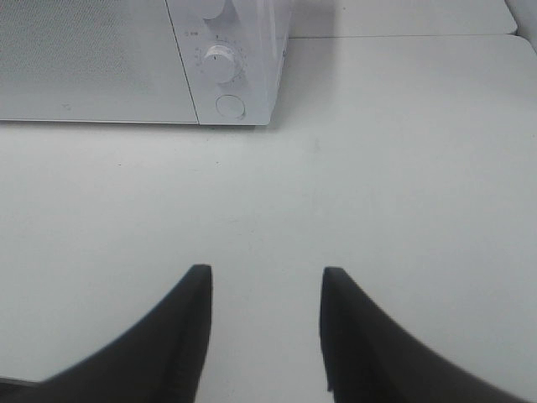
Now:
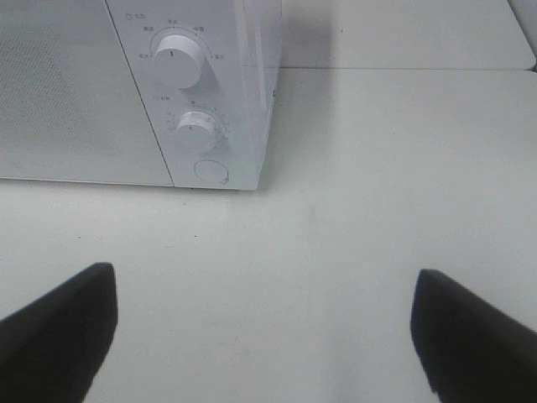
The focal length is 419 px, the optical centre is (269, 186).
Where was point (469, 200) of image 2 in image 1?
[454, 131]
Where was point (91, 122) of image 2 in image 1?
[132, 60]
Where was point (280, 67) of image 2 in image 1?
[289, 36]
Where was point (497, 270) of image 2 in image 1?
[476, 181]
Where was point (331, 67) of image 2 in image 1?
[335, 36]
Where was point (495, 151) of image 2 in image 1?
[478, 95]
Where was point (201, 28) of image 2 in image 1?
out of view
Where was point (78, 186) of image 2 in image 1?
[116, 129]
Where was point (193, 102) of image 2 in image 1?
[217, 37]
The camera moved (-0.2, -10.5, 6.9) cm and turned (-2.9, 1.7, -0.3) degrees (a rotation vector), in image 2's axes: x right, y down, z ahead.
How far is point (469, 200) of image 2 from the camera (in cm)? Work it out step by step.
Same point in image 1: (454, 131)
Lens distortion: small
Corrected for the turn = (454, 131) rotated by (2.9, -1.7, 0.3) degrees = (441, 111)
Shift in y = 111 - 200 = -89 px
Pixels from centre = 111 - 186 = -75 px
Depth = (focal length * move down - pixels from centre * move ahead) / shift = (419 * (-10.5) - (-75) * 6.9) / (-89) = (-4399.5 - (-517.5)) / (-89) = -3882 / (-89) = 43.6 cm
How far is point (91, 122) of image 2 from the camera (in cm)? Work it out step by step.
Same point in image 1: (132, 60)
Lens distortion: small
Corrected for the turn = (132, 60) rotated by (2.9, -1.7, 0.3) degrees = (116, 34)
Shift in y = 34 - 122 = -88 px
Pixels from centre = 34 - 186 = -152 px
Depth = (focal length * move down - pixels from centre * move ahead) / shift = (419 * (-10.5) - (-152) * 6.9) / (-88) = (-4399.5 - (-1048.8)) / (-88) = -3350.7 / (-88) = 38.1 cm
